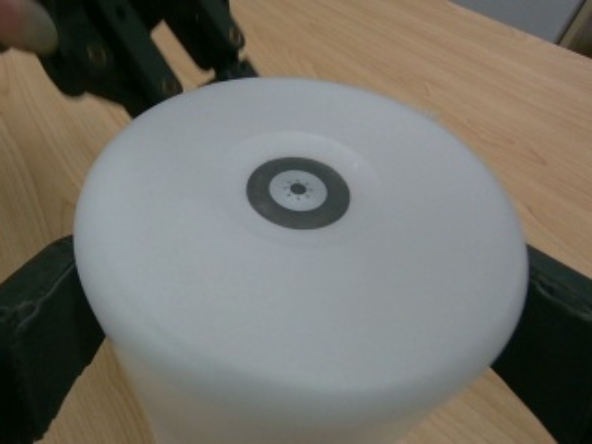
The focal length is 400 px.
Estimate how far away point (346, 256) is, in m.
0.063
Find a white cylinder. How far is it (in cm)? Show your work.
Location: (298, 235)
Endpoints: (76, 260), (524, 260)
Span in pixels = 524 - 76 = 448 px
Actual span ≈ 7.3 cm
Distance from the camera = focal length · actual span / span in pixels = 400 · 7.3 / 448 = 6.5 cm
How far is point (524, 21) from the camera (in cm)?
125.5
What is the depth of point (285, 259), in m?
0.062
